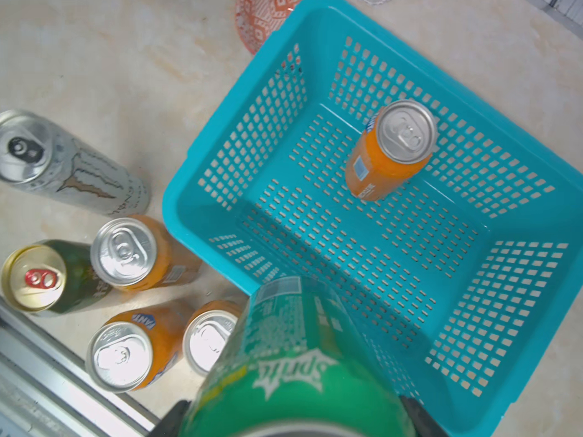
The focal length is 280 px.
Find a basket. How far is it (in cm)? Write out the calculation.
Position in the image: (579, 221)
Edges: (226, 97), (555, 333)
Size in the image = √((555 − 226)² + (333 − 97)²) = 405 px
Physical size ≈ 35.5 cm
Depth = focal length × physical size / size in the image = 280 × 35.5 / 405 = 24.5 cm
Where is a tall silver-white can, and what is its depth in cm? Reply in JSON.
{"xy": [73, 170], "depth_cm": 22.8}
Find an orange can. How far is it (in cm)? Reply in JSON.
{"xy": [390, 151], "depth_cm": 24.9}
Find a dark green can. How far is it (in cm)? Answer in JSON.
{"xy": [44, 278], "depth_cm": 23.1}
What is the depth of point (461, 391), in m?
0.27
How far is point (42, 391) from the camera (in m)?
0.33
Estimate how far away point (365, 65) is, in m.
0.30
